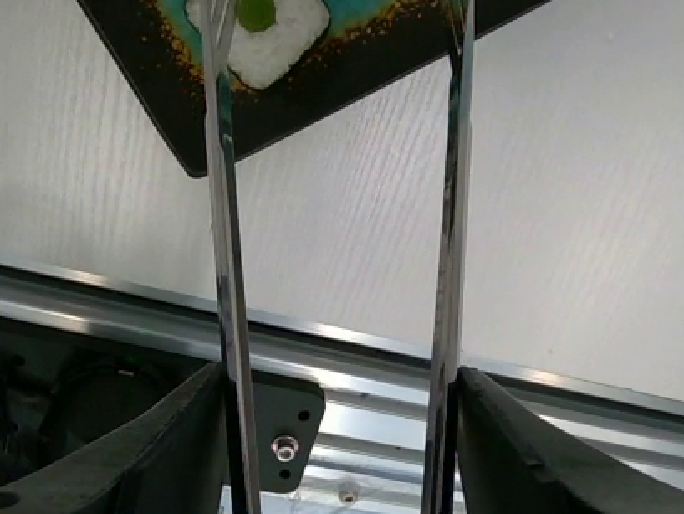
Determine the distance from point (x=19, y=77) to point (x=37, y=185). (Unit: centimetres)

The segment joining point (x=19, y=77) and point (x=37, y=185) has a length of 4.5 centimeters.

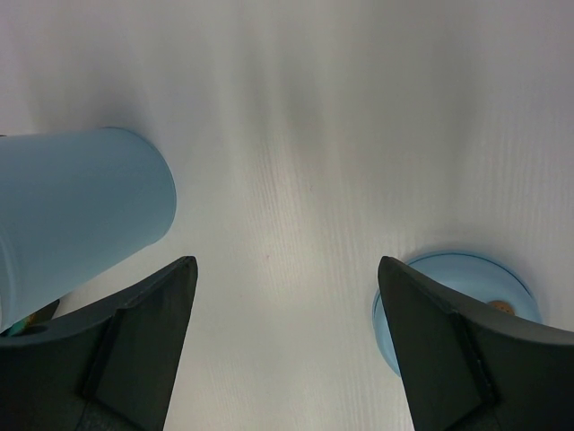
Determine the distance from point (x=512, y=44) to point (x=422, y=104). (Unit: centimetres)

The segment joining point (x=512, y=44) and point (x=422, y=104) has a length of 5.5 centimeters.

